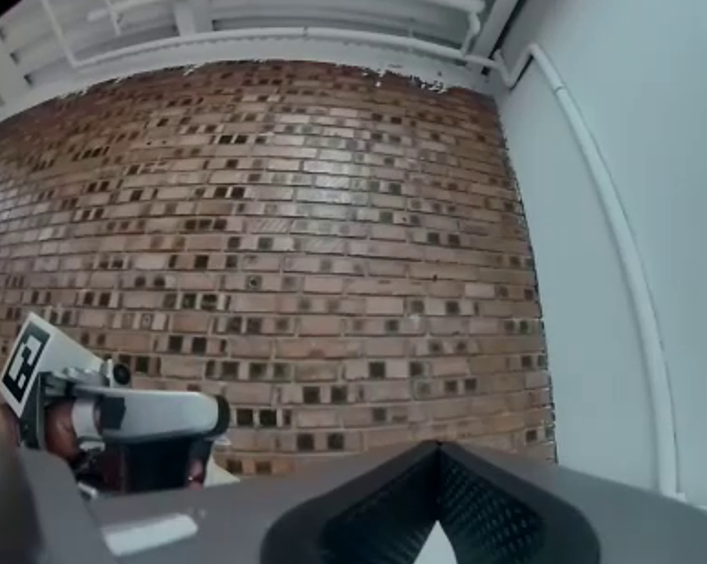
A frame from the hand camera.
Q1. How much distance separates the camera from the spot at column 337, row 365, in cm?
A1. 72.9 cm.

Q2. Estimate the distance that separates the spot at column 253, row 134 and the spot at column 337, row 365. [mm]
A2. 867 mm.

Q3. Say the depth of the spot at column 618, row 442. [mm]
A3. 398 mm.

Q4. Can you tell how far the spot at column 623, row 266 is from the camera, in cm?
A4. 44.5 cm.

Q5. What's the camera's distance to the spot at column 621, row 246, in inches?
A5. 17.6 in.

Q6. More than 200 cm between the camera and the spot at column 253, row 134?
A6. No.

